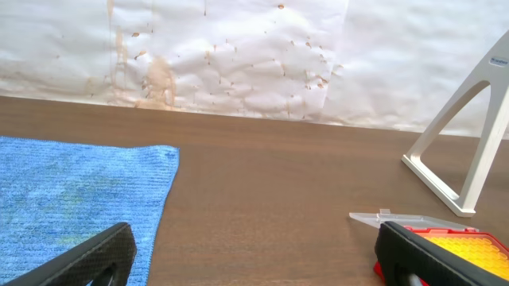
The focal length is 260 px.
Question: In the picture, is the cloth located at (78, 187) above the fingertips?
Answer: yes

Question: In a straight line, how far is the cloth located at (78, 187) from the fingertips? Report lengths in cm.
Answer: about 33.7 cm

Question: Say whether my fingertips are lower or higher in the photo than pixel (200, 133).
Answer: lower

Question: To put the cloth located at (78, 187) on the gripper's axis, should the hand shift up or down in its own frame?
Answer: down

